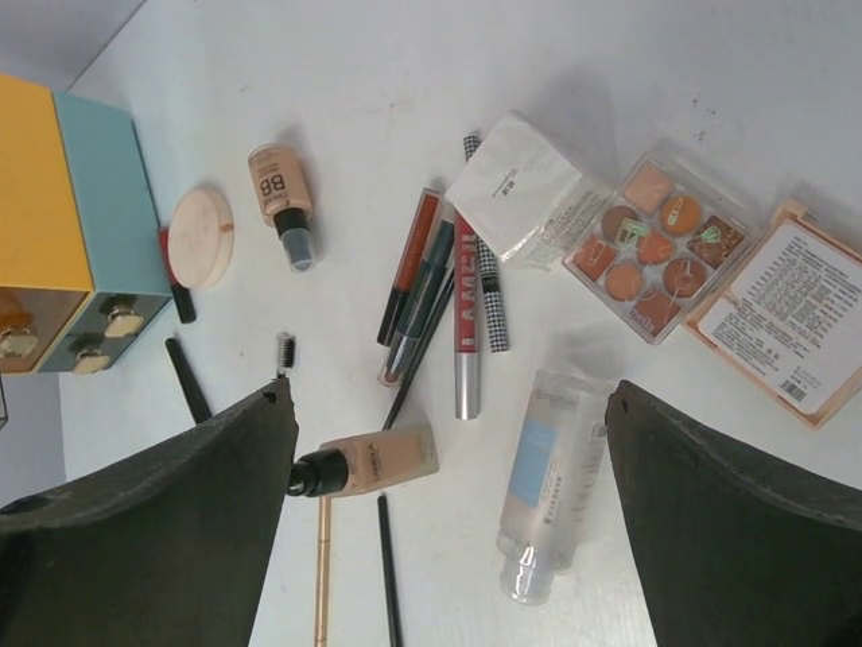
Distance from the claw tips to the foundation bottle @ column 362, row 464 is estimated at seven inches.
